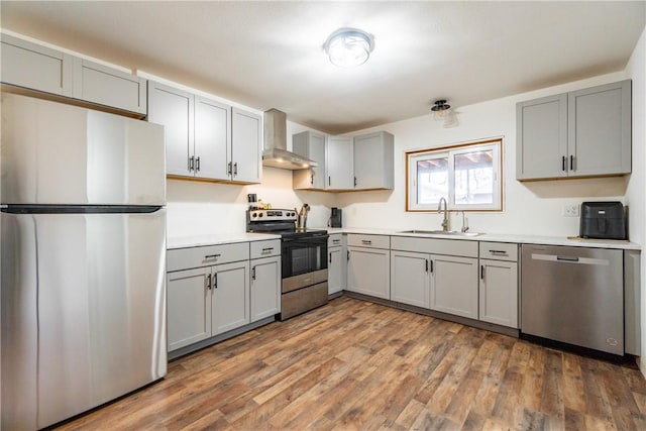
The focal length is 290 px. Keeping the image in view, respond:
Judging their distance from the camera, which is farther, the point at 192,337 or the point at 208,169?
the point at 208,169

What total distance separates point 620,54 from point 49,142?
3941 millimetres

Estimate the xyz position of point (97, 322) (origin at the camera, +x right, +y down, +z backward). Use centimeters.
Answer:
(-128, 61, -164)

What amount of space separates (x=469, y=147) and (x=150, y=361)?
3724mm

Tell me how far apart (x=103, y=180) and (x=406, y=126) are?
136 inches

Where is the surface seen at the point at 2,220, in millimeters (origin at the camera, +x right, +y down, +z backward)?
(-1529, 24, -1383)

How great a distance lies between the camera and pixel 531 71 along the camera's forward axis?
8.41ft

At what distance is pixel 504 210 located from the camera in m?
3.19

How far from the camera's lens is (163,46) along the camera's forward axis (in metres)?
2.19

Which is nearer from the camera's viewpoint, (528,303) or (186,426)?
(186,426)

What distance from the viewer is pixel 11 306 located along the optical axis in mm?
1402

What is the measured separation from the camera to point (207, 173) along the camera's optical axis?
2744 millimetres

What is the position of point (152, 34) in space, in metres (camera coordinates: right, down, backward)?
(-1.20, -1.27, -2.04)

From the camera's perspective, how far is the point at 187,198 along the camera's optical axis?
9.55 ft

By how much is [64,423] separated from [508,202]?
156 inches

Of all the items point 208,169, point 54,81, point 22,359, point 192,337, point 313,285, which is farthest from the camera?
point 313,285

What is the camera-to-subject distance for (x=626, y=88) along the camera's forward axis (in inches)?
91.1

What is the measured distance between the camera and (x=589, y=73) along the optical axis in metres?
2.60

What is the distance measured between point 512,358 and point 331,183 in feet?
9.08

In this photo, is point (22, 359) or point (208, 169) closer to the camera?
point (22, 359)

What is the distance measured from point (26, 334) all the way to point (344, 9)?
2471 millimetres

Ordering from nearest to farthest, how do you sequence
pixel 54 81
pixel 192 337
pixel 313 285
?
1. pixel 54 81
2. pixel 192 337
3. pixel 313 285

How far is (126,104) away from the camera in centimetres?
217
